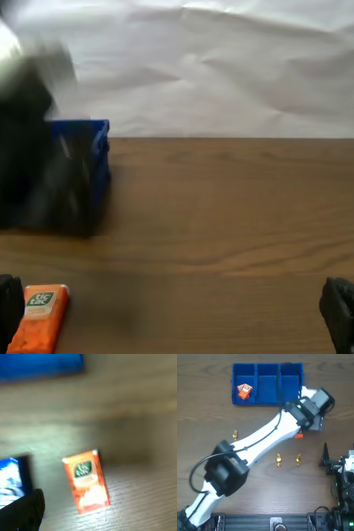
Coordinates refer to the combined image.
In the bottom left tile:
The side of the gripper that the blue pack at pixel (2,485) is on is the left.
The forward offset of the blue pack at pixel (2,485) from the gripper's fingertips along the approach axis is 2.1 in.
